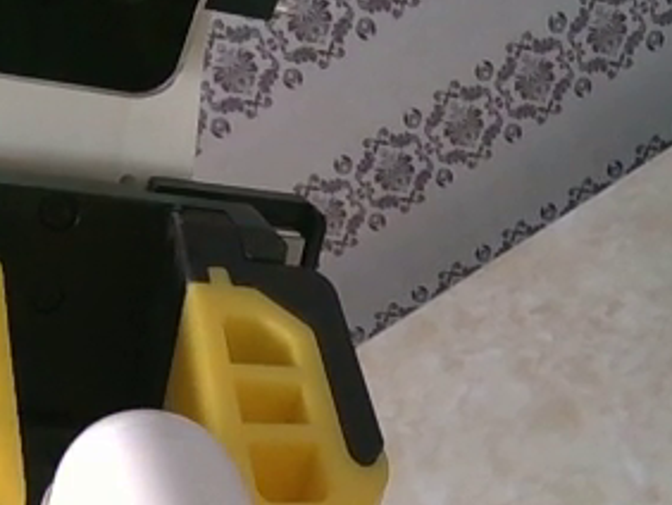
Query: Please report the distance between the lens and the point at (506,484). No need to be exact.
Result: About 54 centimeters
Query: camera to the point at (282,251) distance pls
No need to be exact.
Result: About 16 centimeters
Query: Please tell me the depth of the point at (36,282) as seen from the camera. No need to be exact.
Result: About 15 centimeters
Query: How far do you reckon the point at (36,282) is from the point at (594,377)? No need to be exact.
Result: About 47 centimeters
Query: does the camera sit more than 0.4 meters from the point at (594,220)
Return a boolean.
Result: True
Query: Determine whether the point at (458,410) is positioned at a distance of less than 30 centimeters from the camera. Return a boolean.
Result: False
